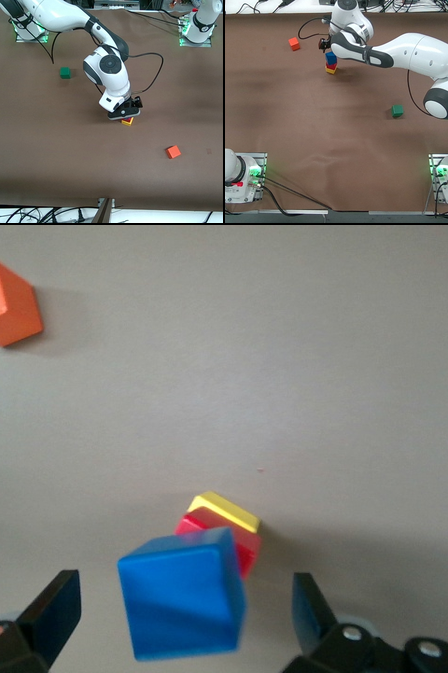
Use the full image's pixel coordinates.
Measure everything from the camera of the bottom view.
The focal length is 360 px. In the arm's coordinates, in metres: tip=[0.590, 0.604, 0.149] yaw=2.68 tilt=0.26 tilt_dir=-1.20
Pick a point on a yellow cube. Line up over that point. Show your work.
Yellow cube: pixel (226, 510)
Spot straight below the gripper: (190, 581)
Gap right in the picture ≈ -0.002 m
Gap up in the picture ≈ 0.021 m
Picture right, in the arm's axes = (cos(yaw), sin(yaw)) = (cos(2.68), sin(2.68)) = (-0.895, 0.445)
Picture up, in the arm's axes = (-sin(yaw), cos(yaw)) = (-0.445, -0.895)
Move = gap right × picture right + gap up × picture up = -0.002 × (-0.895, 0.445) + 0.021 × (-0.445, -0.895) = (-0.008, -0.020) m
Target = tip + move = (0.590, 0.604) + (-0.008, -0.020) = (0.582, 0.584) m
Distance to move = √((-0.008)² + (-0.020)²) = 0.022 m
Lined up already (within 0.02 m)? 0.022 ≥ 0.02, so no
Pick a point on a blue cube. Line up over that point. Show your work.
Blue cube: pixel (182, 604)
Spot straight below the gripper: (190, 581)
Gap right in the picture ≈ -0.003 m
Gap up in the picture ≈ -0.009 m
Picture right, in the arm's axes = (cos(yaw), sin(yaw)) = (cos(2.68), sin(2.68)) = (-0.895, 0.445)
Picture up, in the arm's axes = (-sin(yaw), cos(yaw)) = (-0.445, -0.895)
Move = gap right × picture right + gap up × picture up = -0.003 × (-0.895, 0.445) + (-0.009) × (-0.445, -0.895) = (0.007, 0.007) m
Target = tip + move = (0.590, 0.604) + (0.007, 0.007) = (0.597, 0.611) m
Distance to move = √(0.007² + 0.007²) = 0.010 m
Lined up already (within 0.02 m)? 0.010 < 0.02, so yes
